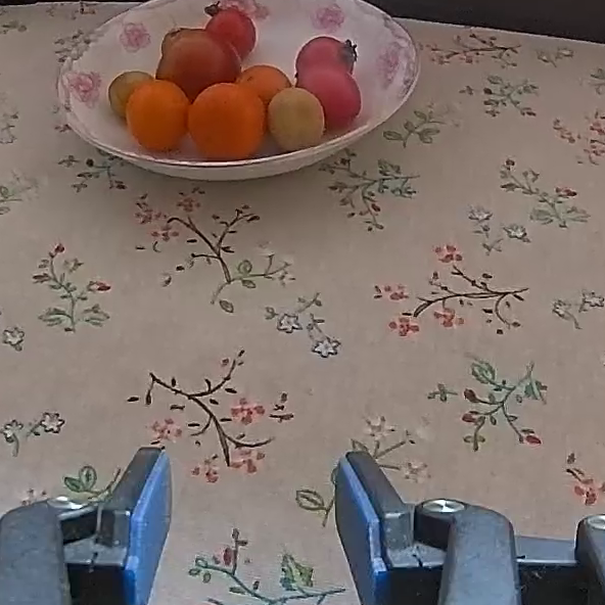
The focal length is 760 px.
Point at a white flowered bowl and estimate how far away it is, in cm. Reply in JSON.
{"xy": [291, 13], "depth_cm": 42.2}
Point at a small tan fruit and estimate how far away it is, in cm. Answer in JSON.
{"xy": [296, 124], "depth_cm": 33.5}
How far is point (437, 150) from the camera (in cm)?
35.9
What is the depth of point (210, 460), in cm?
25.2
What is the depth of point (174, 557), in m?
0.228
